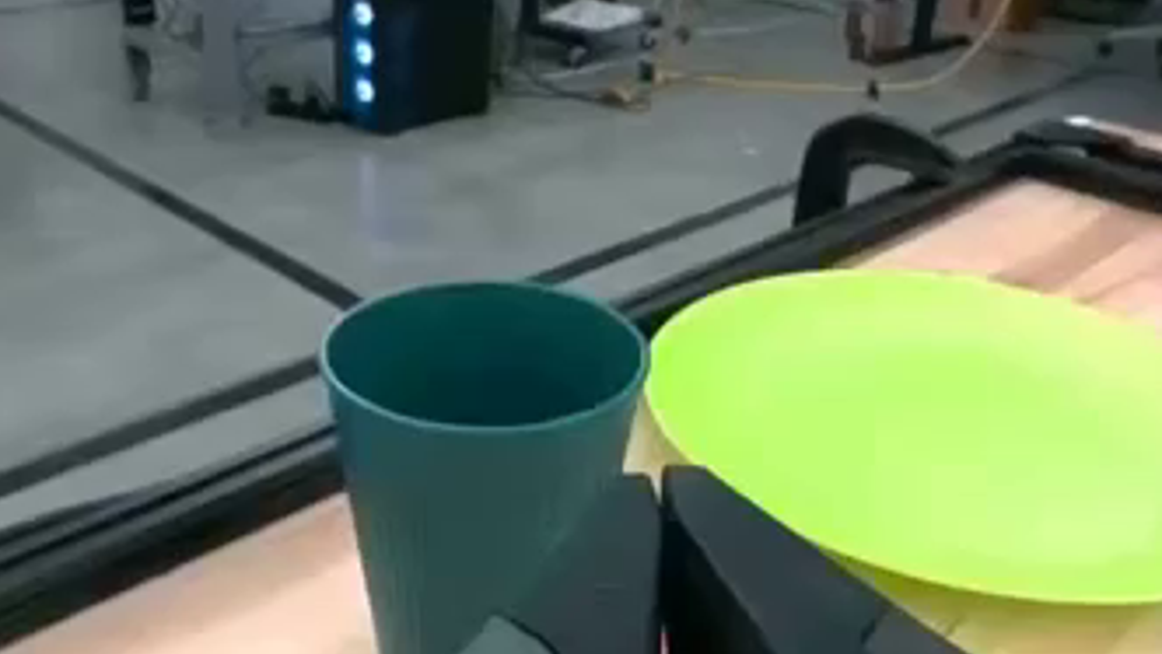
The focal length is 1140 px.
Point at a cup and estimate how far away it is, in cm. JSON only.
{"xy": [488, 375], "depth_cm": 31.5}
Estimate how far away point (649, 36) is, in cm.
428.8
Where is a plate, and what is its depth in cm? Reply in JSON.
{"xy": [964, 428], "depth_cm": 46.5}
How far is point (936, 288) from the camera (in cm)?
54.2
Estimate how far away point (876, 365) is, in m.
0.506
